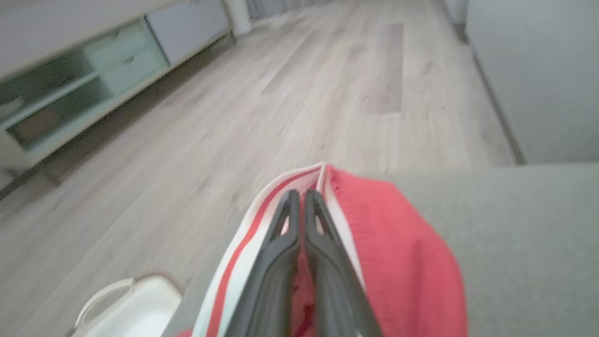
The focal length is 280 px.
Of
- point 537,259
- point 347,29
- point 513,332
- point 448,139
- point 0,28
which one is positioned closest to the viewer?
point 513,332

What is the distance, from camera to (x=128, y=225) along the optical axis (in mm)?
954

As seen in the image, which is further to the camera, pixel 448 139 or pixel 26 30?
pixel 26 30

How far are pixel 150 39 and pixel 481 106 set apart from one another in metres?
1.850

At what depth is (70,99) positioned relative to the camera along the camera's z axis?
1.576 metres

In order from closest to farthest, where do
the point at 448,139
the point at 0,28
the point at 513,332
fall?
the point at 513,332, the point at 448,139, the point at 0,28

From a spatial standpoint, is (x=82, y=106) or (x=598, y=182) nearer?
(x=598, y=182)

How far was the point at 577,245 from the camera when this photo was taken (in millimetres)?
169

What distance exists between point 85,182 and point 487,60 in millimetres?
1662

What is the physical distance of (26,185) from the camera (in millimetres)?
1410

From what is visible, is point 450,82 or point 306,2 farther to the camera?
point 306,2

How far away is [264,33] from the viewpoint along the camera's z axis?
2.747 meters

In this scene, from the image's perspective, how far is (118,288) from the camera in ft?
1.745

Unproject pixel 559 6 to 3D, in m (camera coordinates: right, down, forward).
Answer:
(0.539, -0.338, 0.560)

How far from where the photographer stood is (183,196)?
1.004m

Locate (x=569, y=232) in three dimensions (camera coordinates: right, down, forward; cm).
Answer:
(17.8, 4.2, 17.8)

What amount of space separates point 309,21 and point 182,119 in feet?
5.677

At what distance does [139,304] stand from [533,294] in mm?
611

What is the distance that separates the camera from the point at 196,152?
1229 millimetres

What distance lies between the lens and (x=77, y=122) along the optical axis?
141.5cm

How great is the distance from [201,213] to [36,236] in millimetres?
711

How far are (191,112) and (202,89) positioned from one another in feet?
1.081

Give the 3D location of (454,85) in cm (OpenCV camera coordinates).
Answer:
(61.6, -32.8, 111.4)
